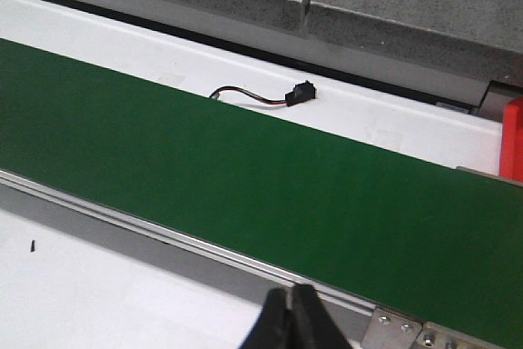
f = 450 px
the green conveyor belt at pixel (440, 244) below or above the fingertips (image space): above
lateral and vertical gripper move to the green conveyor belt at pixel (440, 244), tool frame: right by 11.2cm, then down by 8.0cm
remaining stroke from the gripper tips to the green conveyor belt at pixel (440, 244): 21.0cm
